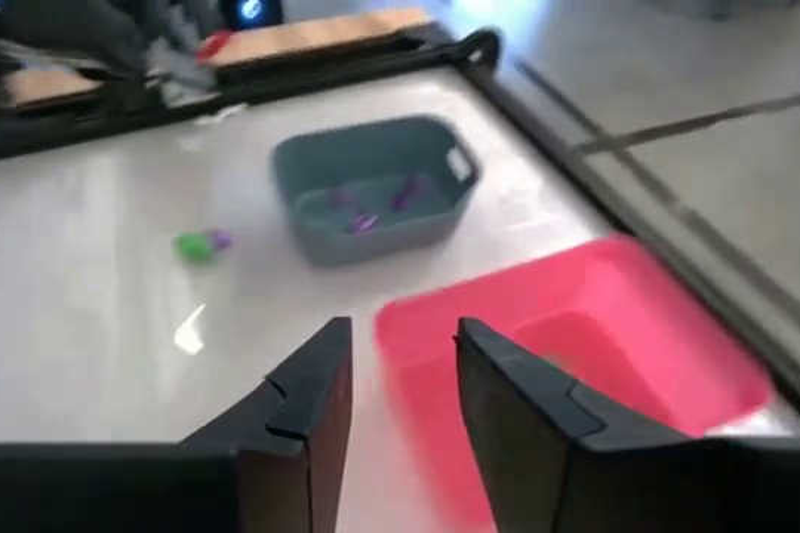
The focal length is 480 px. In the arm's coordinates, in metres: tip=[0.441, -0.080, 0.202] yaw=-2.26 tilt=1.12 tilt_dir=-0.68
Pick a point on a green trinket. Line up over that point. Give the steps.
Green trinket: at (205, 245)
Spot straight below the gripper: below the picture
Error right in the picture ≈ -0.151 m
Error up in the picture ≈ 0.221 m
Picture right, in the arm's axes = (cos(yaw), sin(yaw)) = (cos(-2.26), sin(-2.26)) = (-0.636, -0.772)
Picture up, in the arm's axes = (-sin(yaw), cos(yaw)) = (0.772, -0.636)
Move = error right × picture right + error up × picture up = -0.151 × (-0.636, -0.772) + 0.221 × (0.772, -0.636) = (0.267, -0.024) m
Target = tip + move = (0.441, -0.080) + (0.267, -0.024) = (0.708, -0.104) m
Length of the move = √(0.267² + (-0.024)²) = 0.268 m
Already lined up (within 0.02 m)? 0.268 ≥ 0.02, so no
